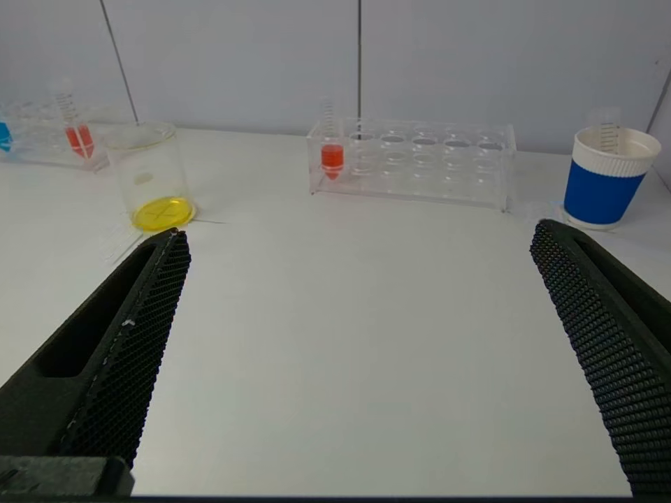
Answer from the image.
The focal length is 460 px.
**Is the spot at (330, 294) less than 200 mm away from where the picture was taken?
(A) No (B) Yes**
A

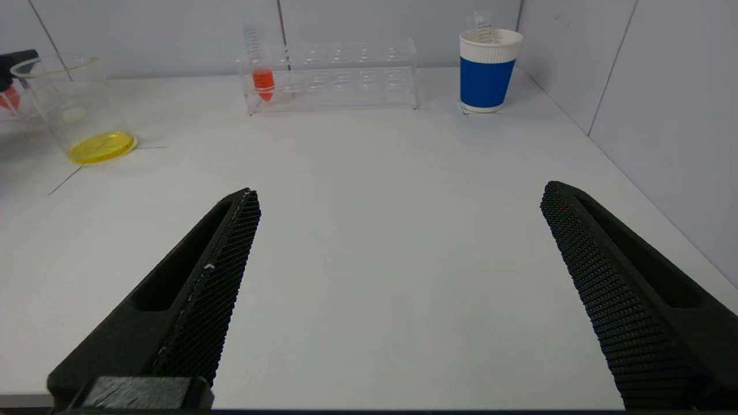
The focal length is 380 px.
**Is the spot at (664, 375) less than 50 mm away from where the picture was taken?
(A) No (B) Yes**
A

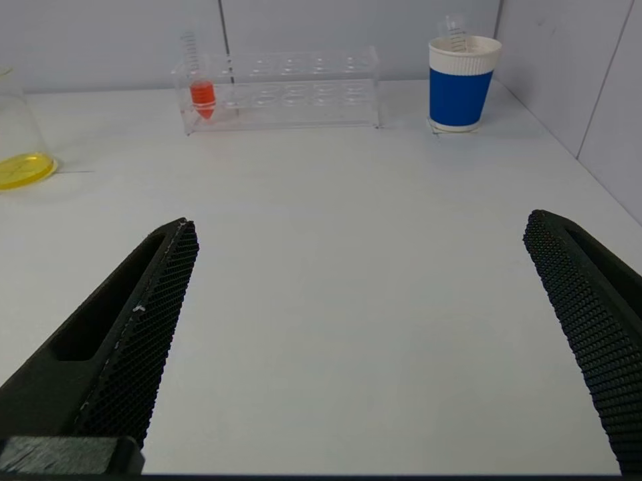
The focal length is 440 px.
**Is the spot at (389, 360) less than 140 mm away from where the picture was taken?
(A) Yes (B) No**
B

